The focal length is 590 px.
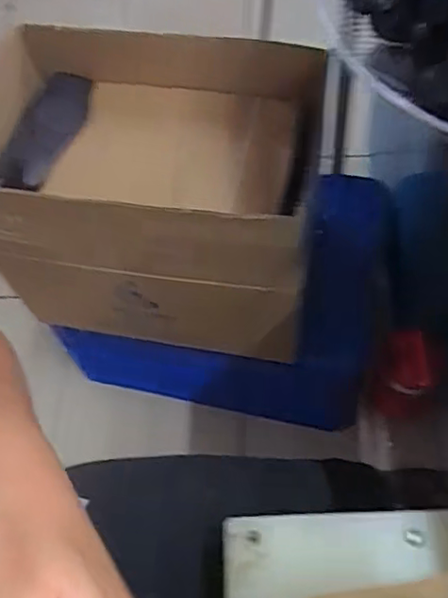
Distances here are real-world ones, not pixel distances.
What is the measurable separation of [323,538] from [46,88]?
760mm

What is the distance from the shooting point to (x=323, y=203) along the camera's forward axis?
1.130 metres

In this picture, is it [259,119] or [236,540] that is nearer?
[236,540]

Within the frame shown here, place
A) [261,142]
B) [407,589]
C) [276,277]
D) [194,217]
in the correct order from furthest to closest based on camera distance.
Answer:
[261,142] → [276,277] → [194,217] → [407,589]

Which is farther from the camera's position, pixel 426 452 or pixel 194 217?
pixel 426 452

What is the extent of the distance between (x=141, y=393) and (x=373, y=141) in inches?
30.10

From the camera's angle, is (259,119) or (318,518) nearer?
(318,518)

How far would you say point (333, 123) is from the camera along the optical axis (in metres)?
1.306

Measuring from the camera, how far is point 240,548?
0.468 meters

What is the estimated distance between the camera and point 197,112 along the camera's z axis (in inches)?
32.95

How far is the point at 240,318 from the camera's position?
0.833 m

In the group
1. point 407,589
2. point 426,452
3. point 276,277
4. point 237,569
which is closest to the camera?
point 407,589

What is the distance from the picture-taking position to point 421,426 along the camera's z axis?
3.707ft

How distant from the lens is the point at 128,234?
0.679 m

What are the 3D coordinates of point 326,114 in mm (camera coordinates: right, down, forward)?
(224, -400, 1271)

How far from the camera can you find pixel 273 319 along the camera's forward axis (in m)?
0.821

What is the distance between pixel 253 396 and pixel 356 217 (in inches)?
15.52

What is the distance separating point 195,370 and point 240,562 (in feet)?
2.052

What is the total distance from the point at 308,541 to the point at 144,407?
796 mm

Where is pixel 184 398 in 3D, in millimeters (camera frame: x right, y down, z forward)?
(-80, 199, 1204)

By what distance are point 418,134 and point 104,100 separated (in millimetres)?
745

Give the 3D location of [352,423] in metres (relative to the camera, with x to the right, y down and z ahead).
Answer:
(0.247, 0.239, 1.143)

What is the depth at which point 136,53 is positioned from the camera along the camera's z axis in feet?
2.721
